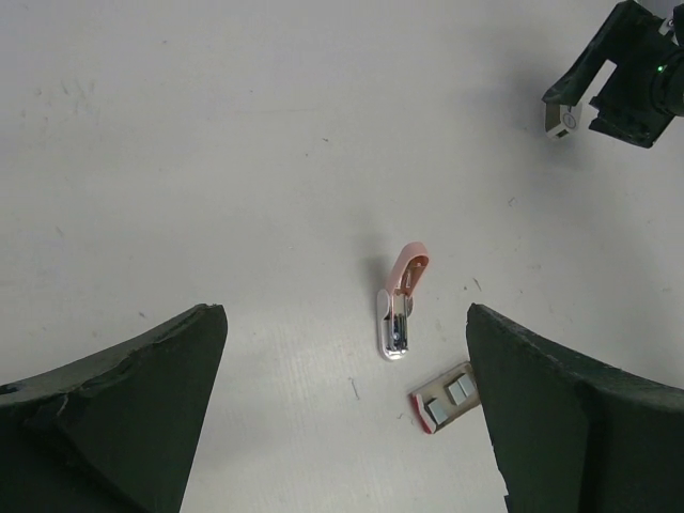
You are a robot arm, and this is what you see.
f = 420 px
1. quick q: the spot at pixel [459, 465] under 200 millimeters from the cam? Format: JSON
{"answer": false}
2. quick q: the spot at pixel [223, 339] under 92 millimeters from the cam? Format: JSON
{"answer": false}
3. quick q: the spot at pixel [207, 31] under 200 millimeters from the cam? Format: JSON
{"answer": false}
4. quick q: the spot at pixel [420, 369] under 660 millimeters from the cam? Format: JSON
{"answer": true}
